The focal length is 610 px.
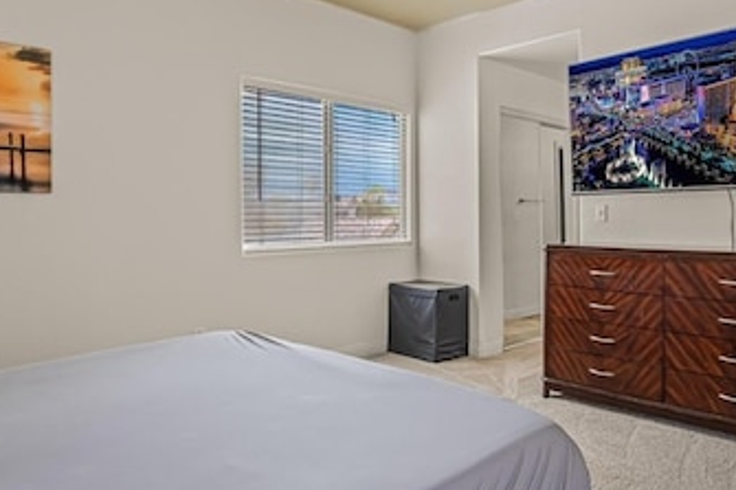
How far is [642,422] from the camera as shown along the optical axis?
309 cm

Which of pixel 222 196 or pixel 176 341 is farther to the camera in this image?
pixel 222 196

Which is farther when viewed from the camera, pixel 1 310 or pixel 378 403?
pixel 1 310

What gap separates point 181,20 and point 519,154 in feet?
10.2

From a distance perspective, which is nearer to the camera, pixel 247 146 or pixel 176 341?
pixel 176 341

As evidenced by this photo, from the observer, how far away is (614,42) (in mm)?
3670

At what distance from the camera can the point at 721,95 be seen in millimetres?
3030

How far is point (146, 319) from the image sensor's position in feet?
12.6

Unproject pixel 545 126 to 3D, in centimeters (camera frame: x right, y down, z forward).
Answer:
(178, -118, 575)

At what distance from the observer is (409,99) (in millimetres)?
5070

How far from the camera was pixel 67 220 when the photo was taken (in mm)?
3585

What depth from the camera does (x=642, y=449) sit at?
2770mm

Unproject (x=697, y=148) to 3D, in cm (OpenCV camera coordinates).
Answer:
(188, -55, 316)

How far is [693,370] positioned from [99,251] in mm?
3240

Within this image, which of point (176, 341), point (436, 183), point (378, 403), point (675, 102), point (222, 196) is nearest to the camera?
point (378, 403)

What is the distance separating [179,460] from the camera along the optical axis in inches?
52.4

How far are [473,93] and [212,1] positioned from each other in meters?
1.93

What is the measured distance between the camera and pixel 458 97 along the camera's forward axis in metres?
4.77

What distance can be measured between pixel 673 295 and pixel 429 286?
6.81 feet

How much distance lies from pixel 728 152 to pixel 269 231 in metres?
3.00

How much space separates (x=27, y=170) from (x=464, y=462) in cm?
303

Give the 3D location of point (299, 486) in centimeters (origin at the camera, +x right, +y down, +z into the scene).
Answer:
(-11, 43, 115)

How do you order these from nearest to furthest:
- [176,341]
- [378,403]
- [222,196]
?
[378,403] < [176,341] < [222,196]
